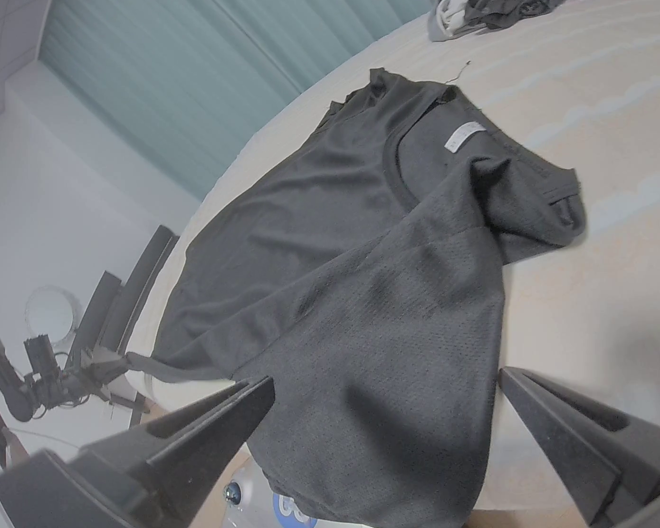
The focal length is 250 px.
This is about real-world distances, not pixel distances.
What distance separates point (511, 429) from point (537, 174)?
126 millimetres

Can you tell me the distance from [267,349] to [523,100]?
0.269 m

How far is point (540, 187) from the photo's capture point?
92 millimetres

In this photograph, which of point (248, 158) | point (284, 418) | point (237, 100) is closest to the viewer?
point (284, 418)

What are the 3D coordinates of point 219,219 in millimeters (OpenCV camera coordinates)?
(-240, -92, 517)

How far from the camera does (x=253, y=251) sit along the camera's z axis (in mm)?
294

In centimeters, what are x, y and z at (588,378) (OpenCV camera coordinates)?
(8.8, 4.3, 5.2)

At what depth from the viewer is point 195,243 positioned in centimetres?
59.0

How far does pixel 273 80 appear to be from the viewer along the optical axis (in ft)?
4.739

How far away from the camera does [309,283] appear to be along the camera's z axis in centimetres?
16.2

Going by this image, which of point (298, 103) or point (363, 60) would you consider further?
point (298, 103)

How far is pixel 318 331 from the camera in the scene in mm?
142

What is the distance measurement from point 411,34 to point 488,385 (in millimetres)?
876

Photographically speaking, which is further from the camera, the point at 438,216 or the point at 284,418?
the point at 284,418

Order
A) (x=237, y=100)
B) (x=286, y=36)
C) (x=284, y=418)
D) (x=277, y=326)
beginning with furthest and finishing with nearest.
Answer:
(x=237, y=100), (x=286, y=36), (x=277, y=326), (x=284, y=418)

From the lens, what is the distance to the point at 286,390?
0.143 m

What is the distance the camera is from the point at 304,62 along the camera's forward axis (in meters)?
1.312

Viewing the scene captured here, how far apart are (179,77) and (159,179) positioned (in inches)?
43.25

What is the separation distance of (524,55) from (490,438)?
0.327m

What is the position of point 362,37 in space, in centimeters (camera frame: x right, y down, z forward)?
(12.9, -132.9, 111.5)

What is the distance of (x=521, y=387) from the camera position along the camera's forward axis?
60mm

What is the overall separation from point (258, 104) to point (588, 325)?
2.057 meters
